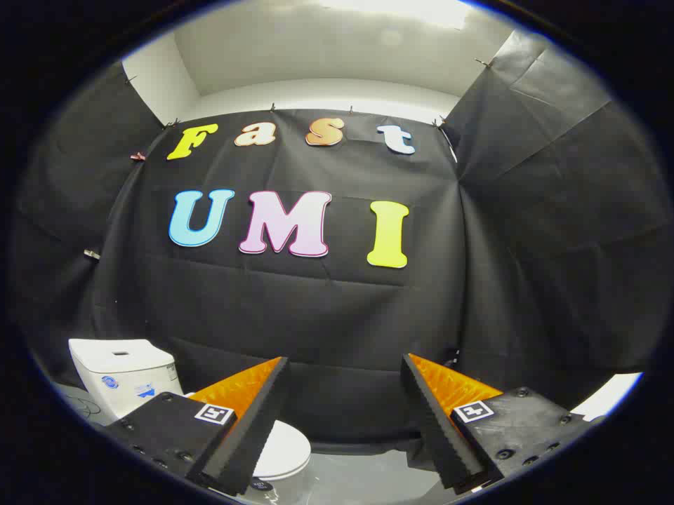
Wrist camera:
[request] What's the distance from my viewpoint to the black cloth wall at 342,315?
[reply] 31.9 in
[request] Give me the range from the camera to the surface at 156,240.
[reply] 36.1 in
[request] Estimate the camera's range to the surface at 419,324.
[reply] 31.4 in
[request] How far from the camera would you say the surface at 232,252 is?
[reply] 35.3 in
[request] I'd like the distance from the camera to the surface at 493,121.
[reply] 27.9 in
